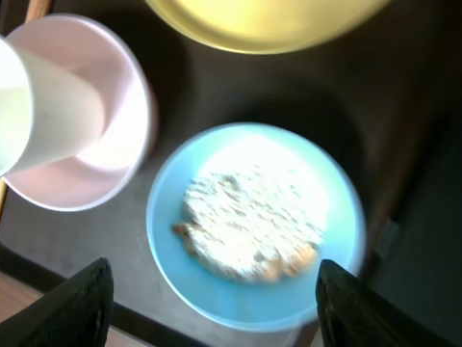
hand-frame displacement to the light-blue bowl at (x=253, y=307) (millimeters; use signs: + is right and up and forward): 27, -89, 73
fingertip plane to the cup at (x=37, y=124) (millimeters): 78
tool-frame up/down offset to the cup (millimeters; positive means up): 28
the yellow plate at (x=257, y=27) up/down offset (gripper frame) (millimeters; use signs: + is up): 73
the yellow plate offset from the jaw tips along pointing direction (millimeters): 154
